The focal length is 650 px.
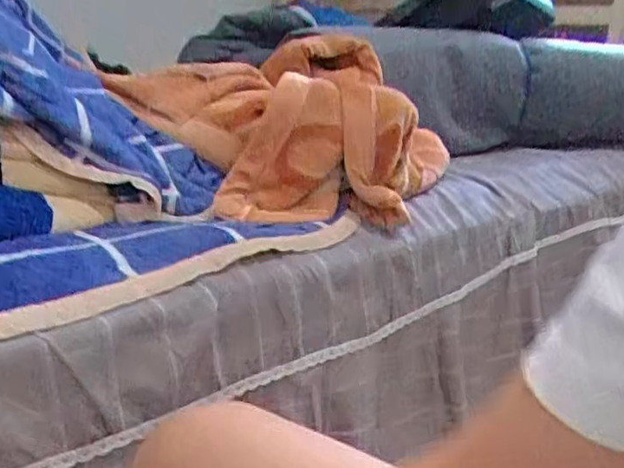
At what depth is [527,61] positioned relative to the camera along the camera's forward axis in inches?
49.83

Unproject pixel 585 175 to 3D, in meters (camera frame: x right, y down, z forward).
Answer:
(0.486, -0.104, 1.178)

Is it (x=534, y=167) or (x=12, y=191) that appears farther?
(x=534, y=167)

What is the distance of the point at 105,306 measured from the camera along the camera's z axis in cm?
54.9

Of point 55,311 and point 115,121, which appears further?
point 115,121

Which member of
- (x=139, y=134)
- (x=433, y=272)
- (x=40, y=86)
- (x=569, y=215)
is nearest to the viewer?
(x=40, y=86)

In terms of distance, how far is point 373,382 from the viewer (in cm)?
80.0

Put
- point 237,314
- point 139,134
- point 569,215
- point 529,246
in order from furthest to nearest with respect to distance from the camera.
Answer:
point 569,215
point 529,246
point 139,134
point 237,314

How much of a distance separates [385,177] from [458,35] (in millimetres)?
457

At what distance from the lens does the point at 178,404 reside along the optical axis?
0.59 metres

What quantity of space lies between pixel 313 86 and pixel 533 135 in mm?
661

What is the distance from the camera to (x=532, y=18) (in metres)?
1.30

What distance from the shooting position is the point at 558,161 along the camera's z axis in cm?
119.6

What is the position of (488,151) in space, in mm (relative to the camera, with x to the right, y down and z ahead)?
(327, -154, 1222)

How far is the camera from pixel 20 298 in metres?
0.53

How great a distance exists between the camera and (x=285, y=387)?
0.69m

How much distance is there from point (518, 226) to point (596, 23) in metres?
1.07

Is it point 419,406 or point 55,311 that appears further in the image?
point 419,406

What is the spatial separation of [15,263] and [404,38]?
723mm

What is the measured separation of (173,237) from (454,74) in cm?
67.5

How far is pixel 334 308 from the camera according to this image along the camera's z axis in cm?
72.7

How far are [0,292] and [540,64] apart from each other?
1.11 meters

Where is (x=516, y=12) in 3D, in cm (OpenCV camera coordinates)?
(38.6, -41.8, 124.3)
